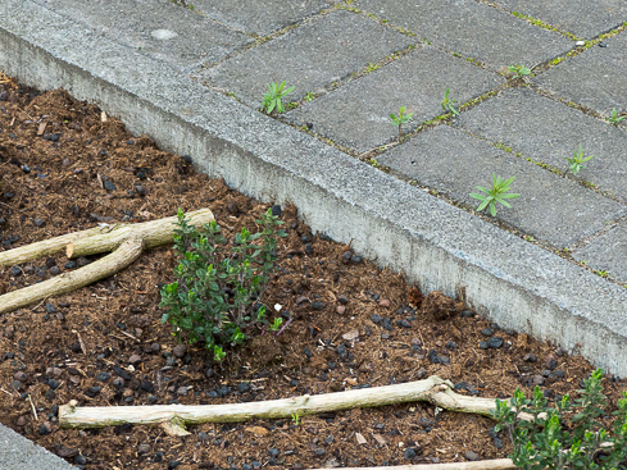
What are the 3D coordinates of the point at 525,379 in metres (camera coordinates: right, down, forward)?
(0.63, 0.43, 7.32)

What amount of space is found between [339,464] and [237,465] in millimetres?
284

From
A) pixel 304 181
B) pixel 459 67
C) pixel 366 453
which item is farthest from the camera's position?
pixel 459 67

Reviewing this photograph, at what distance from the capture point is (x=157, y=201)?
867 cm

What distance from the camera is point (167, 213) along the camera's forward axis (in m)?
8.56

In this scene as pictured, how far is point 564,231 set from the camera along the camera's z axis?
8.13 meters

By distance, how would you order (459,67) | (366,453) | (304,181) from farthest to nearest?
(459,67) > (304,181) > (366,453)

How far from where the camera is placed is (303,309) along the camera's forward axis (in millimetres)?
7831

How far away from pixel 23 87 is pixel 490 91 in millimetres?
1896

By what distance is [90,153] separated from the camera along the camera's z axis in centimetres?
912

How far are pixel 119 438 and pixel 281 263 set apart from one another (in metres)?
1.35

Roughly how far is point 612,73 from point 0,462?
396 centimetres

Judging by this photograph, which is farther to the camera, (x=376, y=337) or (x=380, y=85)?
(x=380, y=85)

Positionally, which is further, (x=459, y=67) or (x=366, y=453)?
(x=459, y=67)

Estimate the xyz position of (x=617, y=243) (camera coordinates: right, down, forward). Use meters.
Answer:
(0.99, 0.03, 8.02)

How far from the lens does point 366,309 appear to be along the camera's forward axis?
783 cm

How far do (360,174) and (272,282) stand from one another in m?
0.56

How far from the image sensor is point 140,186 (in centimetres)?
881

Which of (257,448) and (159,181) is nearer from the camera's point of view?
(257,448)

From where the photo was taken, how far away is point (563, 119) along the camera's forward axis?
9.20 meters

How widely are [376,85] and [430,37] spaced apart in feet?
2.24

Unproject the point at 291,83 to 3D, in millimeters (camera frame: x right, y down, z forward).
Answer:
(-85, -585, 9516)

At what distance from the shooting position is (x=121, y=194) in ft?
28.8
